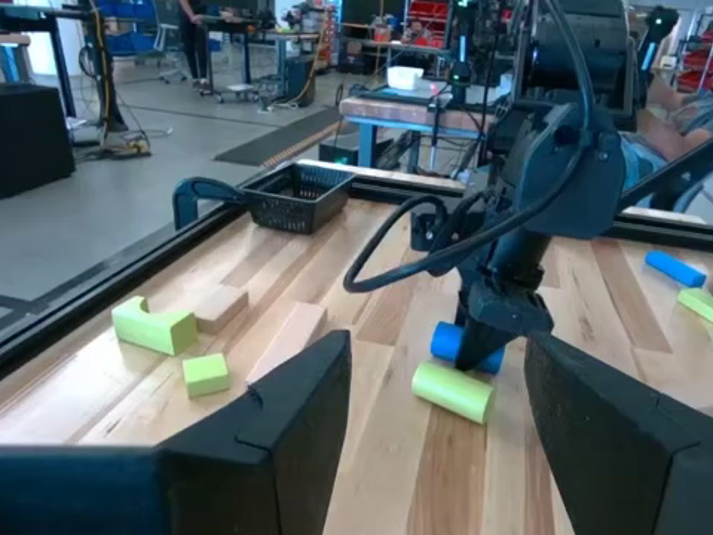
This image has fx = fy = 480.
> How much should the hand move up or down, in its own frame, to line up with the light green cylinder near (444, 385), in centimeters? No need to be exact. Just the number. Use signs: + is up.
-15
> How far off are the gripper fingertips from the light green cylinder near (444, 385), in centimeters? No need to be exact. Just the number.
27
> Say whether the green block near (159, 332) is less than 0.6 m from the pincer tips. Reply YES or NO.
YES.
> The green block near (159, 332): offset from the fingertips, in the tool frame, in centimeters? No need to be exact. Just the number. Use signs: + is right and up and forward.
-21, -13, 26
